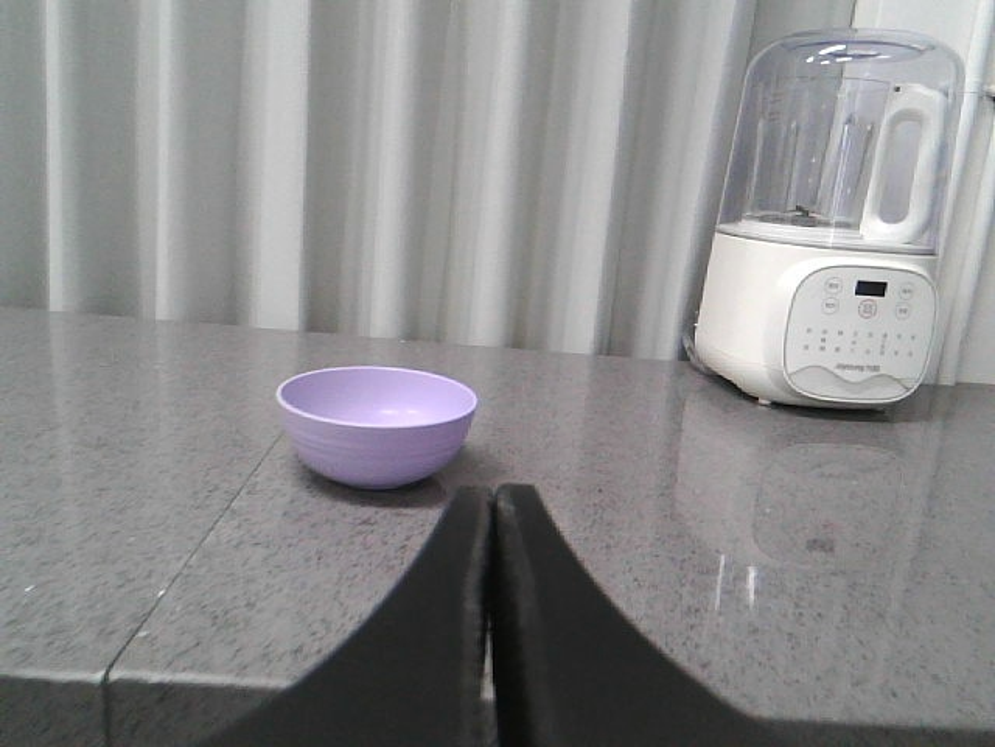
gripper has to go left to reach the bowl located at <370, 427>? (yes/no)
yes
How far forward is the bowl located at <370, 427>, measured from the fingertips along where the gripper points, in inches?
about 12.2 inches
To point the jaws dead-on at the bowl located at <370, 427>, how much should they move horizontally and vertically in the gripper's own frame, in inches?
2.8 inches left, 5.4 inches down
